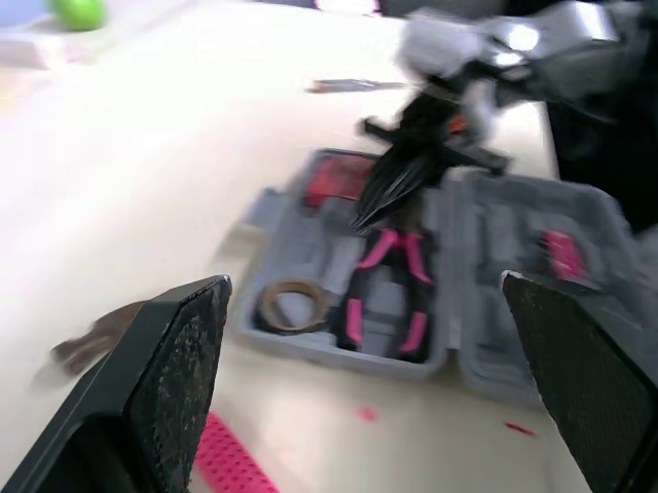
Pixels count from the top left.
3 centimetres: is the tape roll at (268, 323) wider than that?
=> Yep.
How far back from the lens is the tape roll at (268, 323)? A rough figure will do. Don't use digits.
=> Twenty-four centimetres.
